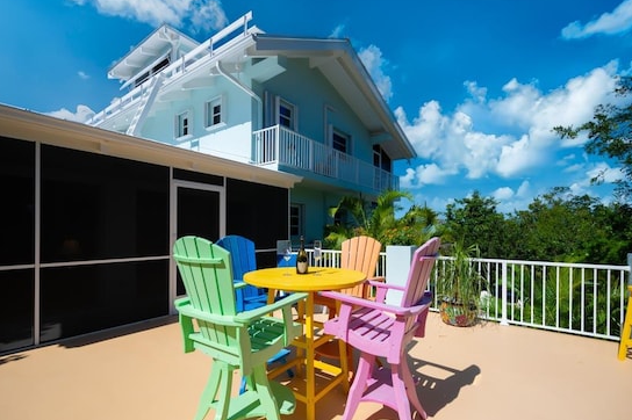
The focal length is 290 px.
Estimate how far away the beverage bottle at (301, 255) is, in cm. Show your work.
Edge pixels: (301, 236), (301, 274)
Physical size ≈ 36.2 cm
Size in the image = 274 - 236 = 38 px
Distance = focal length · physical size / size in the image = 290 · 36.2 / 38 = 276.3 cm
